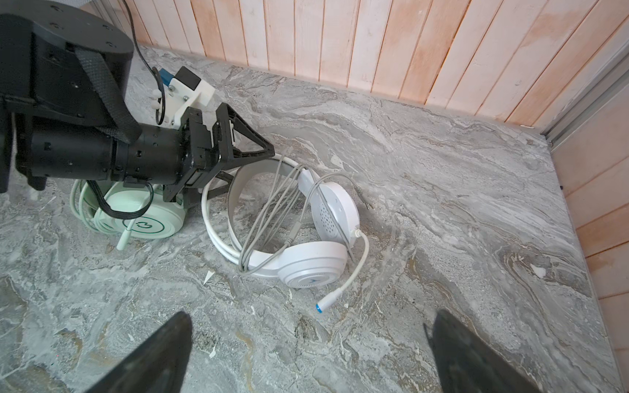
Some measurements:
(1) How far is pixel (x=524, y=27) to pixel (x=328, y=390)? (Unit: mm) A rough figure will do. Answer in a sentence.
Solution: In the real scene, pixel (x=524, y=27) and pixel (x=328, y=390) are separated by 652 mm, point to point.
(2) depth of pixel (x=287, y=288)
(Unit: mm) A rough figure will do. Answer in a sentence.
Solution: The distance between the lens and pixel (x=287, y=288) is 365 mm.
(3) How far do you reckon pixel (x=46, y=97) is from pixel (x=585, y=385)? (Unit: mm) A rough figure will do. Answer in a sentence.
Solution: The estimated distance from pixel (x=585, y=385) to pixel (x=46, y=97) is 608 mm.
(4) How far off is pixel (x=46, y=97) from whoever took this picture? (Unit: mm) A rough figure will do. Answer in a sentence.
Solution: The distance between the lens and pixel (x=46, y=97) is 161 mm.
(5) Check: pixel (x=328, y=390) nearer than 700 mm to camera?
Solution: yes
